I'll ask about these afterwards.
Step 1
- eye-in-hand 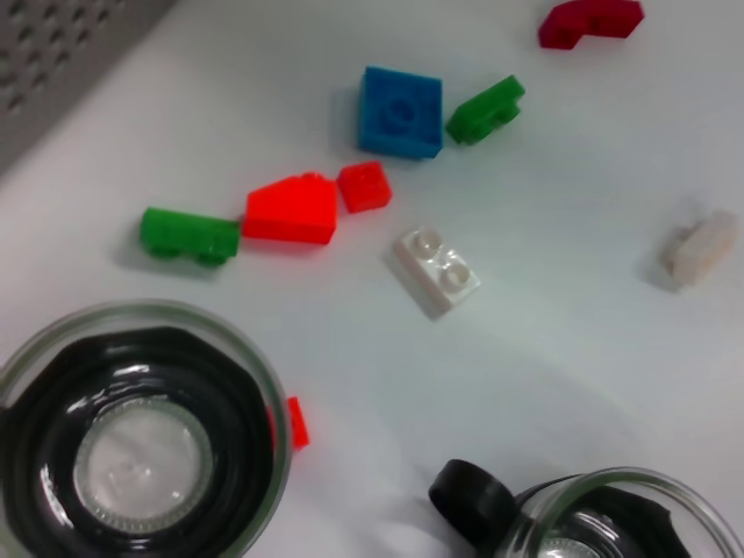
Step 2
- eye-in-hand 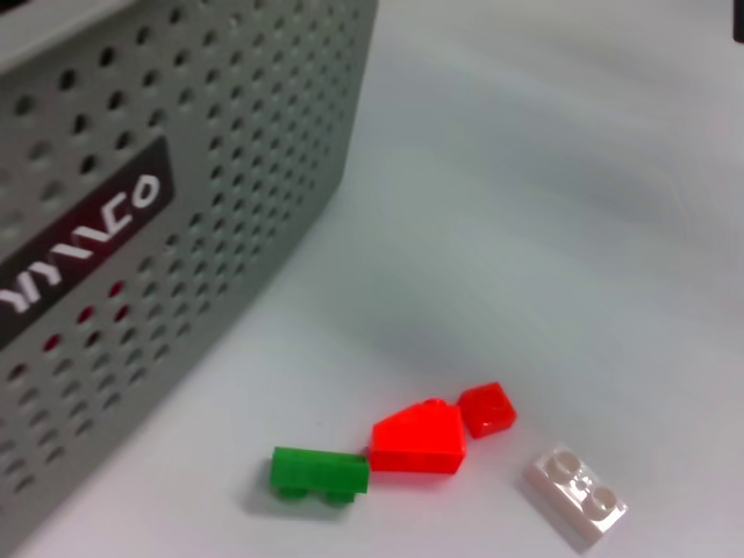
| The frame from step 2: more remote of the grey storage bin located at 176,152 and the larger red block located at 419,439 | the larger red block |
